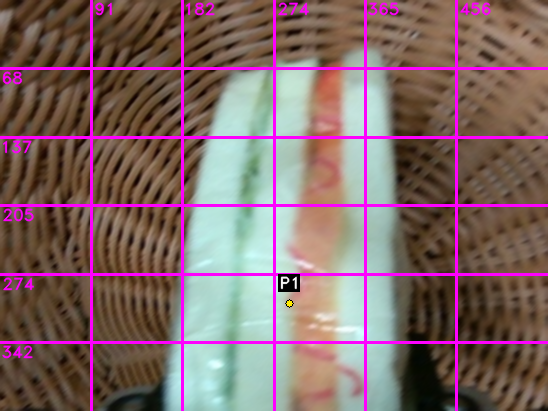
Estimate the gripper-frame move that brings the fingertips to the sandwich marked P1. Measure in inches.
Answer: 0.0 inches to the left, then 1.5 inches up, then 2.0 inches back
